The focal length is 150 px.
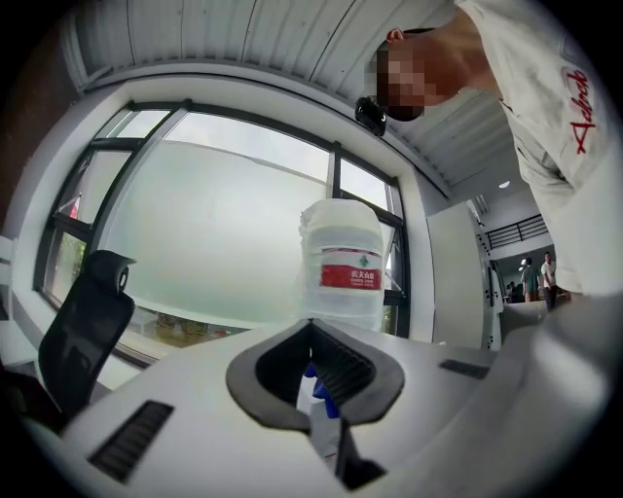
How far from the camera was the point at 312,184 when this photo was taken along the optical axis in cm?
121.8

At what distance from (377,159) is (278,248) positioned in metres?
1.539

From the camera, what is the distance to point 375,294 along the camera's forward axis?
1.151ft

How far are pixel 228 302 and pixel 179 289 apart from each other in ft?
1.034

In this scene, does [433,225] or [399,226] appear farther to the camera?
[399,226]

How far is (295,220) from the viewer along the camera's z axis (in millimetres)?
1076

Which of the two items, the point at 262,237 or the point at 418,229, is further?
the point at 418,229

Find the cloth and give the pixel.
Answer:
(321, 398)

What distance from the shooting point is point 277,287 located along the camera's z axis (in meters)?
0.920

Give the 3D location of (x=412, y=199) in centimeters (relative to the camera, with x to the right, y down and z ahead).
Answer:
(113.3, -54.5, 142.8)

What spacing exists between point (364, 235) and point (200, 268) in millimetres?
920

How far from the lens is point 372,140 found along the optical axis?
50.38 inches

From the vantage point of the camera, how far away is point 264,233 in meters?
0.965

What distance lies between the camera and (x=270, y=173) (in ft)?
3.554

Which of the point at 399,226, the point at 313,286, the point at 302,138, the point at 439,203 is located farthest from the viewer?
the point at 439,203

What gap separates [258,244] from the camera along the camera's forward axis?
0.934 metres

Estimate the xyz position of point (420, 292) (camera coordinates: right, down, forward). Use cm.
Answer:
(100.6, 41.3, 115.6)

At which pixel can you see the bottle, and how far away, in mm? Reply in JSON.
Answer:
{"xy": [342, 263], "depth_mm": 353}

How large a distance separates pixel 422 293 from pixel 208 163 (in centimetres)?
211.2
